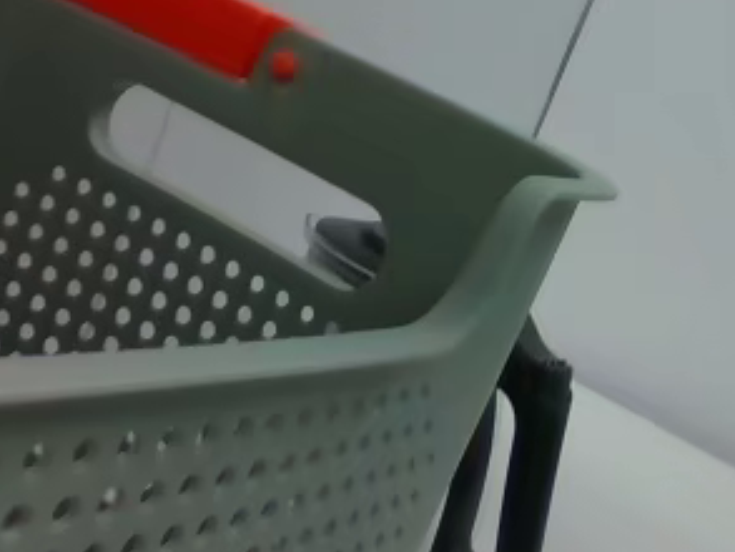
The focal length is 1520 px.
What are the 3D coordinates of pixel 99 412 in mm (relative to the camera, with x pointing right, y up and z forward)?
(-41, -21, 237)

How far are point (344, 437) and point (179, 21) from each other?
18.8 cm

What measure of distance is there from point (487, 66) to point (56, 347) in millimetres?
431

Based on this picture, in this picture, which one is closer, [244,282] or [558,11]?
[244,282]

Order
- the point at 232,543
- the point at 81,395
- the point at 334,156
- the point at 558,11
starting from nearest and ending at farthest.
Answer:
the point at 81,395, the point at 232,543, the point at 334,156, the point at 558,11

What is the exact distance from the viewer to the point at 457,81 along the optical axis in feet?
2.737

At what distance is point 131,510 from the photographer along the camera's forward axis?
0.857 feet

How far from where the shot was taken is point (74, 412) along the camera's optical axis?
23.2cm

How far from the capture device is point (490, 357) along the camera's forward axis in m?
0.360

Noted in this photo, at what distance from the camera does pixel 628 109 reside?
92.6cm

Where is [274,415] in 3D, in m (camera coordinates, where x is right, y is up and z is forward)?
(-0.017, -0.026, 0.284)

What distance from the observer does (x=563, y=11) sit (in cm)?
90.9

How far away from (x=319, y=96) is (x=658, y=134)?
522 millimetres

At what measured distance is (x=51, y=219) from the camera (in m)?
0.484

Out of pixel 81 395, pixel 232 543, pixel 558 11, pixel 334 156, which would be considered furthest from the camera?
pixel 558 11

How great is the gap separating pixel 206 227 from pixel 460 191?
0.091 m

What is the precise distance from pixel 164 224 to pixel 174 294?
2.2 centimetres

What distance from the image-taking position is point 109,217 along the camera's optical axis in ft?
1.564

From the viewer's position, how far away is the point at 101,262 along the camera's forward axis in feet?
1.565

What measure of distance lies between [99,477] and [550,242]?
139 mm

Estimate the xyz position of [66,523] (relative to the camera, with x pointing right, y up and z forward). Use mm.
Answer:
(-47, -39, 248)

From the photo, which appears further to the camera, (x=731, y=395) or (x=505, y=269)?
(x=731, y=395)

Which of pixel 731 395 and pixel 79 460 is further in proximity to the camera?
pixel 731 395
